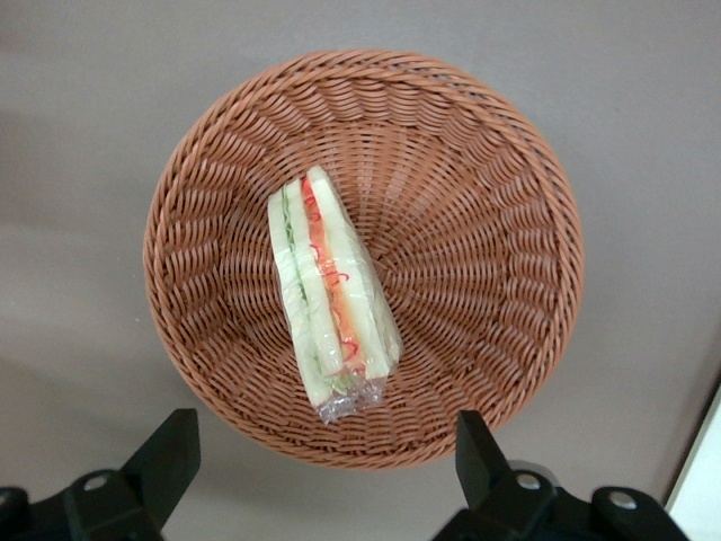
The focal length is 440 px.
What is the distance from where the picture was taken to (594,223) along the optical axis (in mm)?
333

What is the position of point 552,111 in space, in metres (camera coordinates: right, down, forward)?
(0.135, -0.118, 0.310)

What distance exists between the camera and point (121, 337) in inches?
14.59

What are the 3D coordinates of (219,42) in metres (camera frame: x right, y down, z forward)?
(-0.101, -0.163, 0.303)

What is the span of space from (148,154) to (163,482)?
27.4 centimetres

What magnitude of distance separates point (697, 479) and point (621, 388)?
12.3cm

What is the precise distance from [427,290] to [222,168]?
0.171 meters

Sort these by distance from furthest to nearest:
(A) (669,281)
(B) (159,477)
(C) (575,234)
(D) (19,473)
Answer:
1. (D) (19,473)
2. (A) (669,281)
3. (C) (575,234)
4. (B) (159,477)

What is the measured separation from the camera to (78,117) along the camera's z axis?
12.57 inches

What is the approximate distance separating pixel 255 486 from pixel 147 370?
0.149 metres

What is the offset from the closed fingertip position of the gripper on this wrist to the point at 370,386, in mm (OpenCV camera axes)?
(16, 5, 67)

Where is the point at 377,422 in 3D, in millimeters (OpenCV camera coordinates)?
(12, 118, 353)

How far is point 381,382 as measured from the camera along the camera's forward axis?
23.1 centimetres

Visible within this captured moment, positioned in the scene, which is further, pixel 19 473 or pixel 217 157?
pixel 19 473

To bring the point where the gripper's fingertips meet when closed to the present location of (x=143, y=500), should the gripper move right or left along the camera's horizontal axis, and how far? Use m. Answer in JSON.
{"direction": "left", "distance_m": 0.045}

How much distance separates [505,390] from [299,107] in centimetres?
24.3

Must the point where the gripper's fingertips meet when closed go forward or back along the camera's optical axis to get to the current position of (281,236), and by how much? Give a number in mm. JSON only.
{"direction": "forward", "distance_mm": 116}

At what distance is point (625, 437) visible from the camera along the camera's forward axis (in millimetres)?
387

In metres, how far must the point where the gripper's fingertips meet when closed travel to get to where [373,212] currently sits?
0.185

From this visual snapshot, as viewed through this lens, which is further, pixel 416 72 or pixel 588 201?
pixel 588 201

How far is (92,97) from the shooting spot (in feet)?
1.033

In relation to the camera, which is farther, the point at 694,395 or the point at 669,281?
the point at 694,395

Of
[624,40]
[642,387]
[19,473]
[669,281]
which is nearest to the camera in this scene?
[624,40]

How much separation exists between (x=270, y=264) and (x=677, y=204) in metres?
0.310

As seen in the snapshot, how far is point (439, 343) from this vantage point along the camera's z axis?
0.349m

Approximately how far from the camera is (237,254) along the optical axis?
0.335m

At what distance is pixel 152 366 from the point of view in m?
0.378
